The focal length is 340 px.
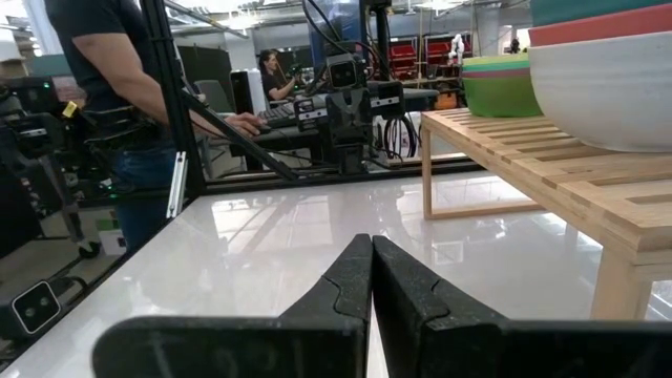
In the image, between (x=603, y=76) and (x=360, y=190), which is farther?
(x=360, y=190)

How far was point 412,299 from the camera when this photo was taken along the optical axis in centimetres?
6.6

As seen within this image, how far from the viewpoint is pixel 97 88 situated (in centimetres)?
79.5

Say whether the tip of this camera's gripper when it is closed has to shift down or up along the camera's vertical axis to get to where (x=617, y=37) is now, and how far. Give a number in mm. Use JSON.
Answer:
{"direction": "up", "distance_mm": 106}

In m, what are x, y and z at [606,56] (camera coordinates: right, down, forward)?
(0.157, -0.080, 0.201)

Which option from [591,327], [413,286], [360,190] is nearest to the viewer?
[591,327]

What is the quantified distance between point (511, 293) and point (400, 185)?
37.7 centimetres

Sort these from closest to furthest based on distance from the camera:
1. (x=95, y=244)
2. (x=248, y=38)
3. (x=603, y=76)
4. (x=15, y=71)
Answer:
(x=603, y=76) < (x=95, y=244) < (x=15, y=71) < (x=248, y=38)

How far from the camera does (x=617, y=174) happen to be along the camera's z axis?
0.199 metres

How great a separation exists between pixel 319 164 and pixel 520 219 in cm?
49.4

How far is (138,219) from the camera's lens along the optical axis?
0.768m

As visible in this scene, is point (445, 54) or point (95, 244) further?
point (445, 54)

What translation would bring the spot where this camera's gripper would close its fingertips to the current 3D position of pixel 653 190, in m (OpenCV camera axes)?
(0.150, -0.019, 0.066)

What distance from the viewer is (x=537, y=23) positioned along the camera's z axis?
0.249m

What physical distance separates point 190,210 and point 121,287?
0.258m

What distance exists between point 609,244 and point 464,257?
28.9 centimetres

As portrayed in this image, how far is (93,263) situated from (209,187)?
1.802 meters

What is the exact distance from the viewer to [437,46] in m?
4.166

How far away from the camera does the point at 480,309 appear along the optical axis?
0.062 m

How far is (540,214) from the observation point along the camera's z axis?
0.533 metres

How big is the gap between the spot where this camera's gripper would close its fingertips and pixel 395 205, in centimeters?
51.5

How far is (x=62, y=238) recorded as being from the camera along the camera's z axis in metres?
2.416

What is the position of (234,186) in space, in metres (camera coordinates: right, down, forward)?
(-0.238, -0.012, 0.767)

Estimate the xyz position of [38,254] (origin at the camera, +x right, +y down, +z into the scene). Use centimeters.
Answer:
(-195.4, 40.5, 219.1)

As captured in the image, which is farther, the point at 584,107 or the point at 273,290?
the point at 273,290

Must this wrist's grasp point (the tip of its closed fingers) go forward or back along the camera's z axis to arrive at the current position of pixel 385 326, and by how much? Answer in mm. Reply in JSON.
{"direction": "back", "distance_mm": 24}

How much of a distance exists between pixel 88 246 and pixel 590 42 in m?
2.639
